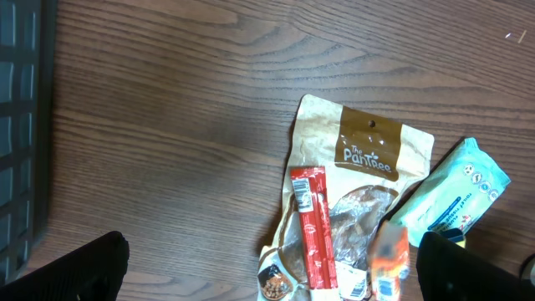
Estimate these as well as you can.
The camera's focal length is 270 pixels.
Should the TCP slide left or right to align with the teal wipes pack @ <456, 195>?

right

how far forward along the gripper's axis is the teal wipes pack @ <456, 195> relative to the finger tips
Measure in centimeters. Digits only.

17.1

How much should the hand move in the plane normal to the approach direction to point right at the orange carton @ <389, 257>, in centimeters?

12.0 right; 14.1 down

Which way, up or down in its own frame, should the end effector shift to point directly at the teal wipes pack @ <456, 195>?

down

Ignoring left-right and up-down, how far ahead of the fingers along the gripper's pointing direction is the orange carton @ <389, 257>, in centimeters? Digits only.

12.4

